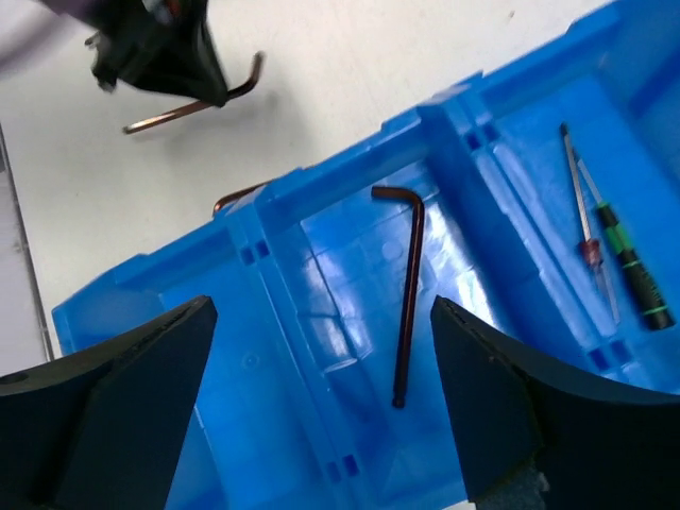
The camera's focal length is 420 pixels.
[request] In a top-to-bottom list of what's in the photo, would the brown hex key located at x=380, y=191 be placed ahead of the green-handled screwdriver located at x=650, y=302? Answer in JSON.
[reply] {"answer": "yes"}
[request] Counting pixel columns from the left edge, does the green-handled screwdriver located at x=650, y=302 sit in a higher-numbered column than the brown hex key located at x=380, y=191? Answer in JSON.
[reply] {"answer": "yes"}
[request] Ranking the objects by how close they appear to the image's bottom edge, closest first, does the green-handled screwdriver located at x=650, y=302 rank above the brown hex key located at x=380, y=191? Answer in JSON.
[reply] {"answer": "yes"}
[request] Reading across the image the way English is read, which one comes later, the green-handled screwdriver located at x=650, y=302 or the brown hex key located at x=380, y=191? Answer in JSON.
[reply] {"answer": "the green-handled screwdriver"}
